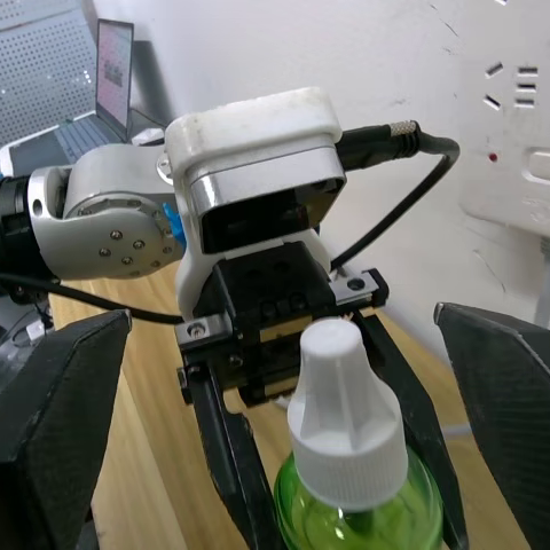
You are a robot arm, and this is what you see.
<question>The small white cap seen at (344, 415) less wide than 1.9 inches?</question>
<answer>Yes</answer>
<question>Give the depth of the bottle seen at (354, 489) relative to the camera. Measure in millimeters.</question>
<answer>99 millimeters</answer>
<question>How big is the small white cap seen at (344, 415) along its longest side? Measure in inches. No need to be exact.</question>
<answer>2 inches</answer>
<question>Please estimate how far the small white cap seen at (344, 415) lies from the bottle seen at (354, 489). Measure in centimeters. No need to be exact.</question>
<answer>2 centimeters</answer>
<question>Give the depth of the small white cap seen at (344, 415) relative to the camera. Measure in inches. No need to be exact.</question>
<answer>4 inches</answer>
